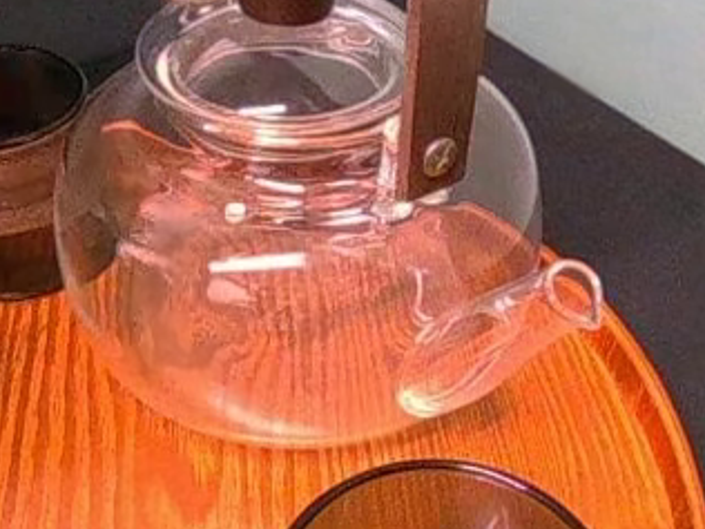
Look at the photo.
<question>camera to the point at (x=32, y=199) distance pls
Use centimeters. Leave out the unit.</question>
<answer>28.1</answer>
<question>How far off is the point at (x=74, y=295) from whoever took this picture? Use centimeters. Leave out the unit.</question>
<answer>25.6</answer>
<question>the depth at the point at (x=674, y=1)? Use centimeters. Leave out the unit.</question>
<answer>38.1</answer>
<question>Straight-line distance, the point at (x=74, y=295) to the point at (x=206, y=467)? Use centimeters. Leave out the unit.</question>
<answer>6.2</answer>
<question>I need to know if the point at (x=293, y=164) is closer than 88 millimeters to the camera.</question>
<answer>No.</answer>
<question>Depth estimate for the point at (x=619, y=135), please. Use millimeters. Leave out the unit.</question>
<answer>401</answer>
